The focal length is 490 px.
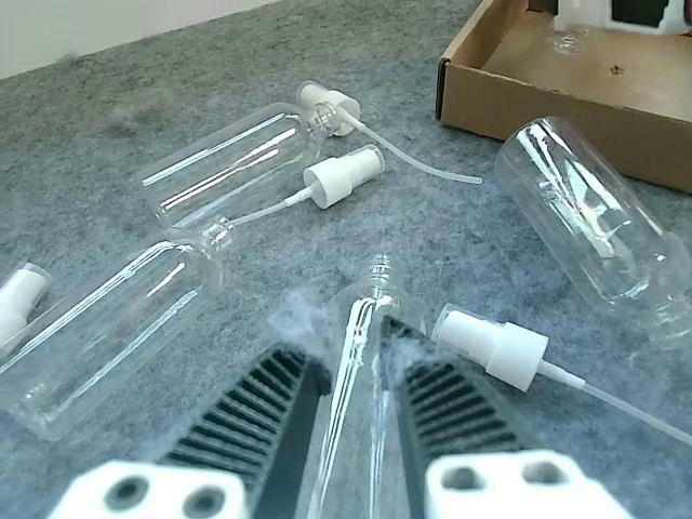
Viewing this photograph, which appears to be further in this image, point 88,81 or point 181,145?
point 88,81

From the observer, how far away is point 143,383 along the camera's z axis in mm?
211

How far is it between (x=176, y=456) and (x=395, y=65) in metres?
0.312

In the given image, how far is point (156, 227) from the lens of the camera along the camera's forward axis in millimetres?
268

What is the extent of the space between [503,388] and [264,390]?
123 mm

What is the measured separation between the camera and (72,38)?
0.383 meters

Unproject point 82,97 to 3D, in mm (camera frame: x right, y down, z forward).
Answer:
(-191, -117, 355)

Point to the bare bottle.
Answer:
(362, 319)

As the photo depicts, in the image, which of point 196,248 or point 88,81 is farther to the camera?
point 88,81

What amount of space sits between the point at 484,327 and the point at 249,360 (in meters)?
0.101

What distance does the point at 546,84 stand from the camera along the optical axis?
306 millimetres

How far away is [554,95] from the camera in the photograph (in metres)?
0.241

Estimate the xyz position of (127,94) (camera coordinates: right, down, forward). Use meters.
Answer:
(-0.157, -0.118, 0.351)

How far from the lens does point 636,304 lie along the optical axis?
0.197 metres

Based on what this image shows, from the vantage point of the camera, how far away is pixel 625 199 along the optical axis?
20.5cm

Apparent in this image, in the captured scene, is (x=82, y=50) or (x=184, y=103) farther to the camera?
(x=82, y=50)

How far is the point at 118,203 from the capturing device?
282 millimetres

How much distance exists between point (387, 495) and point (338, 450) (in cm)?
2.3
